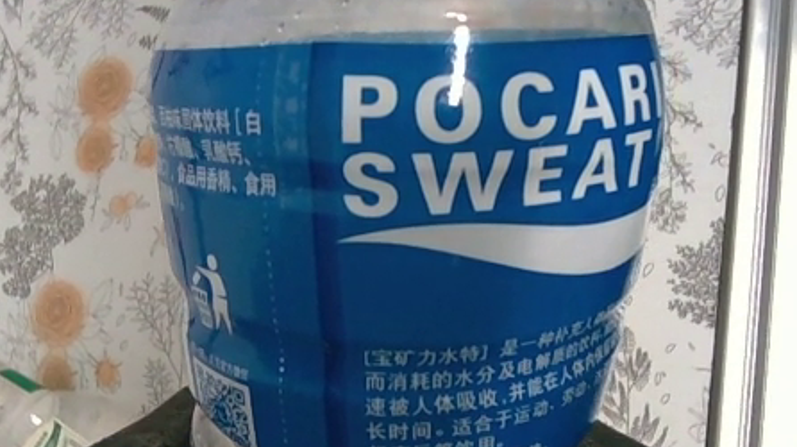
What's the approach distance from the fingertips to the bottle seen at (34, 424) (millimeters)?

106 millimeters.

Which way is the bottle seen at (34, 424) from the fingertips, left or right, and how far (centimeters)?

Left by 18.7 centimeters.

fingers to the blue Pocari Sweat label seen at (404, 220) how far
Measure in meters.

0.089 meters.

